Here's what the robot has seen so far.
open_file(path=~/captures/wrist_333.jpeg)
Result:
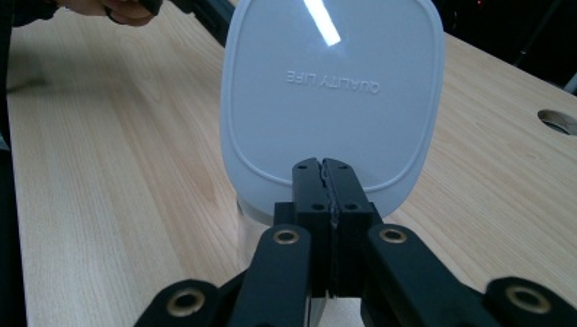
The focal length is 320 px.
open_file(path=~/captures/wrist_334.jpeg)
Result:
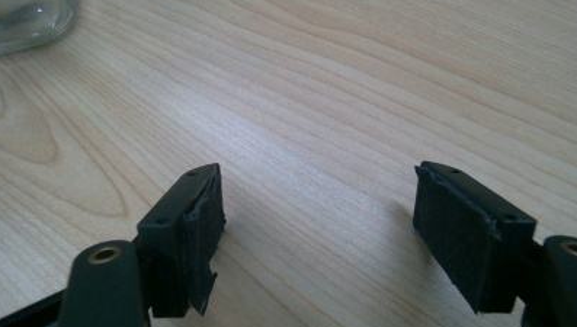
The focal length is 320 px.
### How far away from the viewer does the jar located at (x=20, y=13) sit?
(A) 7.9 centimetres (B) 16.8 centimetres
B

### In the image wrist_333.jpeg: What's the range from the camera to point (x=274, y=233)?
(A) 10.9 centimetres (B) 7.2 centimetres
B

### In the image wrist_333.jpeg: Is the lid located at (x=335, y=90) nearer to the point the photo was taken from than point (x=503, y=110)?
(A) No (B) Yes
B

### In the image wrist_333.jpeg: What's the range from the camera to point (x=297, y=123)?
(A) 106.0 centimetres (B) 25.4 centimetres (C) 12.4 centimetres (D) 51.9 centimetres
C

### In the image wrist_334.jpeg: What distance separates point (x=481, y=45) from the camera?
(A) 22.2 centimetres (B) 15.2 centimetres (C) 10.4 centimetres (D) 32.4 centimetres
B

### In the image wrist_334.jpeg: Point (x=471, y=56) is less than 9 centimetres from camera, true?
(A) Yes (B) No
B

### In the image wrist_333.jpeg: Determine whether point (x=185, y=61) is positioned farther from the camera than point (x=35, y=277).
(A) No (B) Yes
B

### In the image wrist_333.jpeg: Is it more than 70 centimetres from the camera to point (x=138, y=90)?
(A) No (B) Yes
A

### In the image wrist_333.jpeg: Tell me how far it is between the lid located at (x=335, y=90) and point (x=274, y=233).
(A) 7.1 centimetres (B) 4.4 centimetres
A

